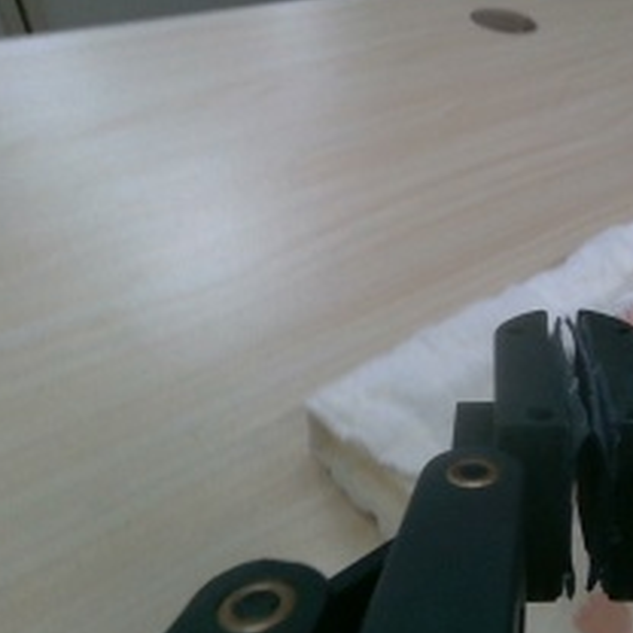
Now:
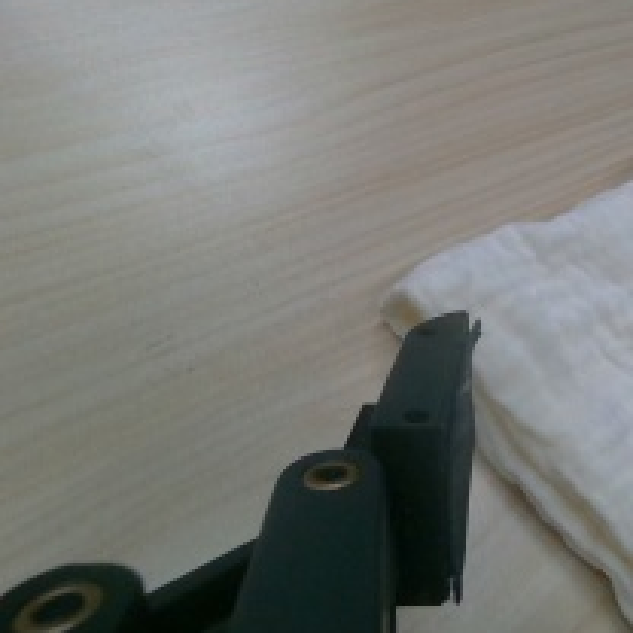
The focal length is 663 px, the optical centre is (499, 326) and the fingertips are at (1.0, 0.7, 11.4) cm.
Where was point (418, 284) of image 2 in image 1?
[333, 407]
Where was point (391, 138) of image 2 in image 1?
[328, 280]
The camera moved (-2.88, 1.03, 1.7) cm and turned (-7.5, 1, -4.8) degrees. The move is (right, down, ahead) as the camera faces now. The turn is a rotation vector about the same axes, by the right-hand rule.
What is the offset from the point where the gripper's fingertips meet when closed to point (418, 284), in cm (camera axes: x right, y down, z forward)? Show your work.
In image 1: (333, 407)
Lens distortion: small
With the camera's turn undone = (333, 407) rotated by (7.5, -1, 4.8) degrees = (319, 305)
Shift in x = 319 − 418 = -99 px
Pixels from centre = 319 − 499 = -180 px
Depth = (focal length × move right − pixels from centre × move ahead) ÷ shift = (663 × (-2.88) − (-180) × 1.7) ÷ (-99) = (-1909.44 − (-306)) ÷ (-99) = -1603.44 ÷ (-99) = 16.2 cm
Right of the camera = (x − centre x) × depth ÷ focal length = (418 − 499) × 16.2 ÷ 663 = -2.0 cm
Down from the camera = (y − centre y) × depth ÷ focal length = (284 − 326) × 16.2 ÷ 663 = -1.0 cm
Offset = (right, down, depth) − fingertips = (-2.0, -1.0, 16.2) − (1.0, 0.7, 11.4) = (-3.0, -1.7, 4.8) cm
Between the fingers? no
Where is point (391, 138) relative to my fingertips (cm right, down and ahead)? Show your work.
In image 1: (328, 280)
Lens distortion: small
With the camera's turn undone = (328, 280) rotated by (7.5, -1, 4.8) degrees = (320, 176)
Shift in x = 320 − 391 = -71 px
Pixels from centre = 320 − 499 = -179 px
Depth = (focal length × move right − pixels from centre × move ahead) ÷ shift = (663 × (-2.88) − (-179) × 1.7) ÷ (-71) = (-1909.44 − (-304.3)) ÷ (-71) = -1605.14 ÷ (-71) = 22.6 cm
Right of the camera = (x − centre x) × depth ÷ focal length = (391 − 499) × 22.6 ÷ 663 = -3.7 cm
Down from the camera = (y − centre y) × depth ÷ focal length = (138 − 326) × 22.6 ÷ 663 = -6.4 cm
Offset = (right, down, depth) − fingertips = (-3.7, -6.4, 22.6) − (1.0, 0.7, 11.4) = (-4.7, -7.1, 11.2) cm
Between the fingers? no
